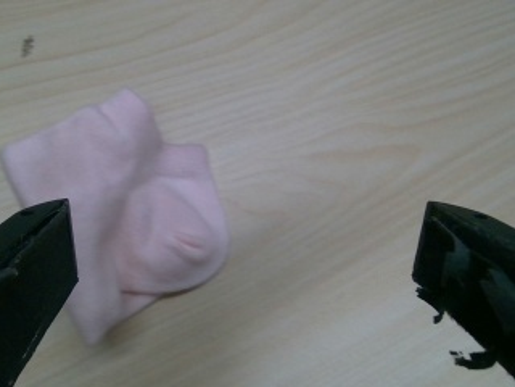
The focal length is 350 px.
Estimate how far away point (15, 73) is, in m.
0.19
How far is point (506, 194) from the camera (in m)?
0.20
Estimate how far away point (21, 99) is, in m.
0.19
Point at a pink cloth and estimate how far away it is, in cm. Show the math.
Pixel: (135, 181)
Edges: (81, 110), (166, 293)
Span in pixels = √((166 − 81)² + (293 − 110)²) = 202 px
Physical span ≈ 8.7 cm
Distance from the camera = focal length × physical span / span in pixels = 350 × 8.7 / 202 = 15.1 cm
